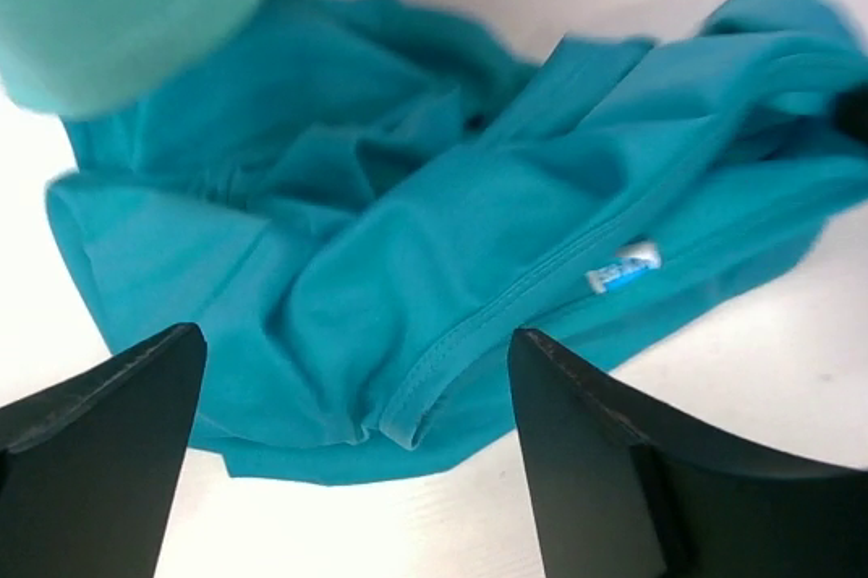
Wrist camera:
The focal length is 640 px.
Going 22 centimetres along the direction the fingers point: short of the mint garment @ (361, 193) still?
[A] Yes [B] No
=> B
